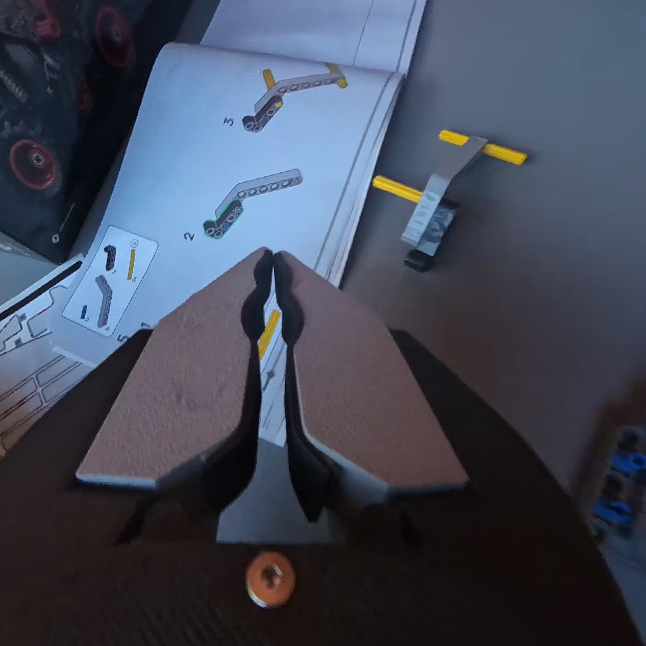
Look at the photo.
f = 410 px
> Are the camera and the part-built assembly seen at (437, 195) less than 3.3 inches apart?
no
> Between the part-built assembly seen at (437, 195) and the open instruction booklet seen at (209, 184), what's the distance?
around 4.3 inches
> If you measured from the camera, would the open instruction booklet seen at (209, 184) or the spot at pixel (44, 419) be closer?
the spot at pixel (44, 419)
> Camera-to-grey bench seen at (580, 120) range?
around 7.9 inches
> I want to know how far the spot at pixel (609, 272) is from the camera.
around 7.1 inches
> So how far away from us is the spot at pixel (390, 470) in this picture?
around 2.8 inches
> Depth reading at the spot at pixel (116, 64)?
around 7.9 inches
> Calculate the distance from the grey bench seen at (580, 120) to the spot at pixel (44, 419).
around 9.5 inches
